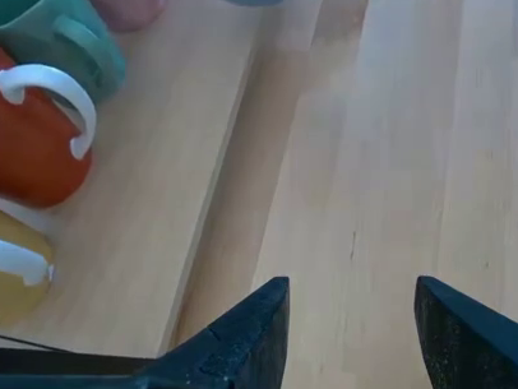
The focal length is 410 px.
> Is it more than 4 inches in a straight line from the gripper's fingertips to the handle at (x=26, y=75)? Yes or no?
Yes
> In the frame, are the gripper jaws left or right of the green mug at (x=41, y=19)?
right
